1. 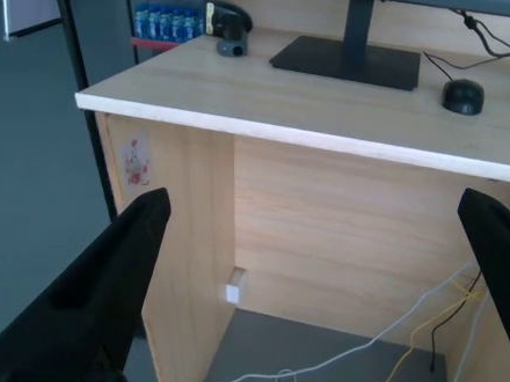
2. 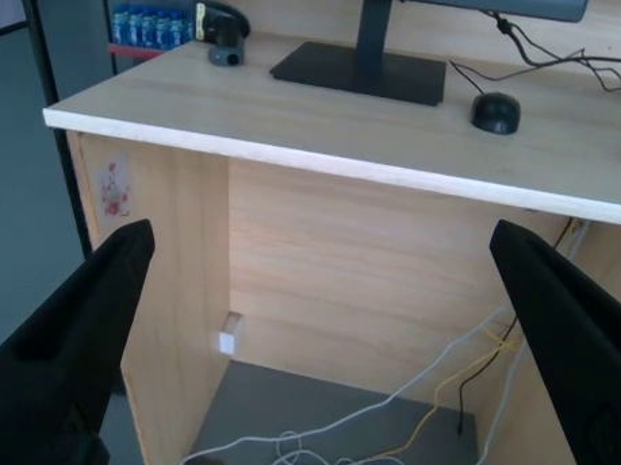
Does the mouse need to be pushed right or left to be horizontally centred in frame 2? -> left
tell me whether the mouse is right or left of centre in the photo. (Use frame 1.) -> right
